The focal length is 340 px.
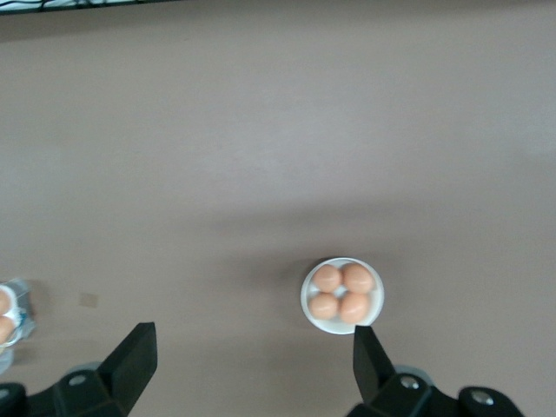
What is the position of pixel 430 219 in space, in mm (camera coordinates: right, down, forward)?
(239, 15, 533)

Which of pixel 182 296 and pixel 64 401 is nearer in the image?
pixel 64 401

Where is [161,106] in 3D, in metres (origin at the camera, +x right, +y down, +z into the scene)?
(-0.186, -0.162, 0.523)

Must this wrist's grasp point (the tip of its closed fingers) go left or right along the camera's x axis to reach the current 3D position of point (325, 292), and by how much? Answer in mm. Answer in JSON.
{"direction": "right", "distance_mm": 78}

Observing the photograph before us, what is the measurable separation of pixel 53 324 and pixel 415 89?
0.705 m

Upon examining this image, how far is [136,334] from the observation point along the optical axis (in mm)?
136

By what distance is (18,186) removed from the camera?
541mm

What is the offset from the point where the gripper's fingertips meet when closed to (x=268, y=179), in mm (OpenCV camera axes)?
(-7, -108, 368)

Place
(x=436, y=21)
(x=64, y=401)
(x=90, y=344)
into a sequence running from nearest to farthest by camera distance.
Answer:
(x=64, y=401) < (x=436, y=21) < (x=90, y=344)

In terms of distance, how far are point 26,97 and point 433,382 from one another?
0.809 m

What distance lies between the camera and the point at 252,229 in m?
0.540

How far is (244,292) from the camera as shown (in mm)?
551

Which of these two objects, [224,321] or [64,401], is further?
[224,321]

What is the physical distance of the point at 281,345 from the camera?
55.9 cm

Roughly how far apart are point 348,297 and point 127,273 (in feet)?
1.181

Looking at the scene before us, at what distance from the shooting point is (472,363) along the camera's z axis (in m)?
0.556

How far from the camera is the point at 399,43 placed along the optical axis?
19.94 inches

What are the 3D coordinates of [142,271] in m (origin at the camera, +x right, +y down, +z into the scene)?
(-0.227, 0.101, 0.551)

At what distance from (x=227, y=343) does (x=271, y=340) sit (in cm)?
7.4

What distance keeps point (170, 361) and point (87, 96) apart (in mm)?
453

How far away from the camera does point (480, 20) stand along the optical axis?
501 mm

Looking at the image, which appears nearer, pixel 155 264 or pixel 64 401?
pixel 64 401

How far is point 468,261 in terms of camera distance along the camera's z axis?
0.538 m

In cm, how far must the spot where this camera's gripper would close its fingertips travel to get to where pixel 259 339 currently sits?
42.5

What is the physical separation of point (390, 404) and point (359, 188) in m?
0.454

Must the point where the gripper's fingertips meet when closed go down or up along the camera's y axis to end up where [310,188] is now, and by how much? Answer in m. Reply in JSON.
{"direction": "up", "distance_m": 0.093}

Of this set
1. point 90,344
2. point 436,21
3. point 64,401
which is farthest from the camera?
point 90,344
